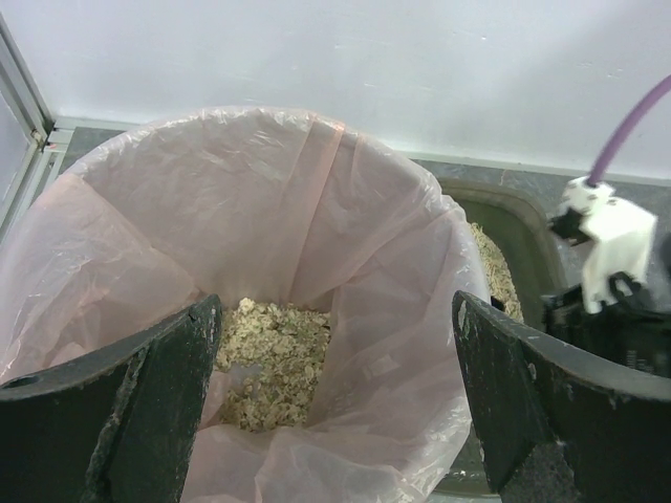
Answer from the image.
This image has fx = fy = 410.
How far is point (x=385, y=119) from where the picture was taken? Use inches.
25.7 in

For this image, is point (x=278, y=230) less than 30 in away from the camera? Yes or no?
yes

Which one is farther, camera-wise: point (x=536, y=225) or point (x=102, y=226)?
point (x=536, y=225)

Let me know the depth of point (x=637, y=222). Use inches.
10.5 in

